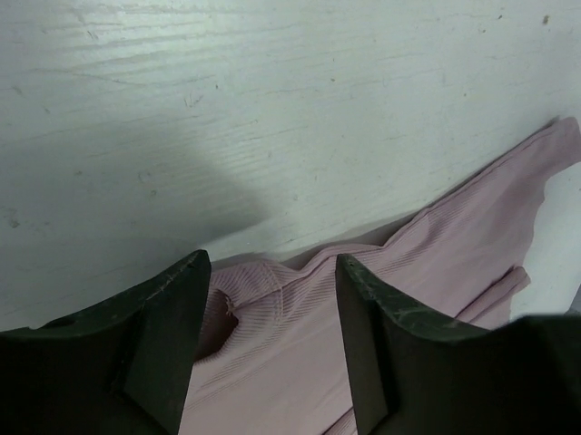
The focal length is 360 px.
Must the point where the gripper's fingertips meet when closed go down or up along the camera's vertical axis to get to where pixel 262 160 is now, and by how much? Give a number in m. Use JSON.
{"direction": "up", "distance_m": 0.042}

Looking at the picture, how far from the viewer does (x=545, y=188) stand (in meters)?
0.344

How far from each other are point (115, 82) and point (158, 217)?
4.9 cm

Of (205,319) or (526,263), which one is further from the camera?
(526,263)

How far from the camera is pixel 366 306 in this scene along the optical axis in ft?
0.295

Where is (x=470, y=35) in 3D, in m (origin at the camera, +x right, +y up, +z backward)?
(0.102, 0.101, -0.193)

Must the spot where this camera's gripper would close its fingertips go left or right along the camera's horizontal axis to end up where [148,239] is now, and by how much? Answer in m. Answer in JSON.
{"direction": "left", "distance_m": 0.046}

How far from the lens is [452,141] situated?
223 mm

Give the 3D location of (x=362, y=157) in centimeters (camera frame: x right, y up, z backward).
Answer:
(4.1, 3.3, -18.4)

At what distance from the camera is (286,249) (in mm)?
180

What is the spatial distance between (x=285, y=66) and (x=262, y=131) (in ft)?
0.087

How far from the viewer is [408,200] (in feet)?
0.730

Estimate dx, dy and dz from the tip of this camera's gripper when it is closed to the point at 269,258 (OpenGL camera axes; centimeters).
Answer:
(-0.2, -0.2, -2.6)

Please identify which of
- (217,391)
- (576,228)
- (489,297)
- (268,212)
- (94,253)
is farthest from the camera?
(576,228)

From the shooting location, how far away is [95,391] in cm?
6.3

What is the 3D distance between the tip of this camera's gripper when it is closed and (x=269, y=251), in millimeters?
24

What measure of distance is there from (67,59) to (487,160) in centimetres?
26.5

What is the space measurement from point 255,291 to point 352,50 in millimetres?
118

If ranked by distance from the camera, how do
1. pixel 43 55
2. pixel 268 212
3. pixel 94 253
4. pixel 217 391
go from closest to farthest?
pixel 43 55 < pixel 94 253 < pixel 268 212 < pixel 217 391

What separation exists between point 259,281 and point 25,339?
0.424ft

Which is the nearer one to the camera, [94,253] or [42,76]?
[42,76]

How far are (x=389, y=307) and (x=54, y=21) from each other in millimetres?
116

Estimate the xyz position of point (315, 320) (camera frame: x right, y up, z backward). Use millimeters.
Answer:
(19, -60, -216)

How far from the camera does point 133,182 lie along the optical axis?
0.124 meters

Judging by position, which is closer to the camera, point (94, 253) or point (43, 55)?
point (43, 55)

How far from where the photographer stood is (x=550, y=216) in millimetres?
386

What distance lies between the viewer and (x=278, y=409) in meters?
0.234
